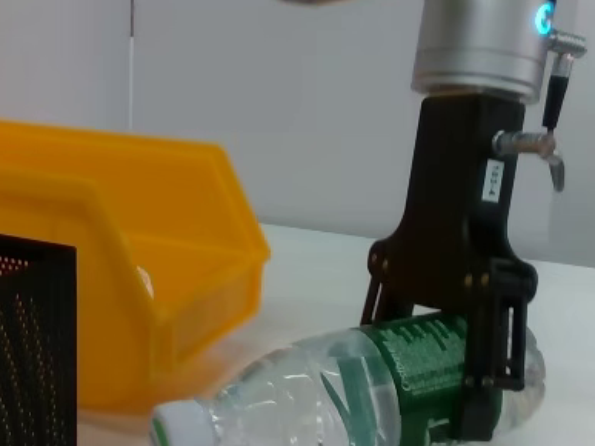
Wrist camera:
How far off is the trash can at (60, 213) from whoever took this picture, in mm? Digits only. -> 432
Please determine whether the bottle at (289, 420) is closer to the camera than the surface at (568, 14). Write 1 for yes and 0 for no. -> 1
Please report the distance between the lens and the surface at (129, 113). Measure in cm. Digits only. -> 92.3
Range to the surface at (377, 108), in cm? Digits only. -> 85.8
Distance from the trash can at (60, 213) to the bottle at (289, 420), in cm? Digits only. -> 14.8
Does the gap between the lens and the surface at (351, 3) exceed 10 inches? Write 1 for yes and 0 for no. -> 1
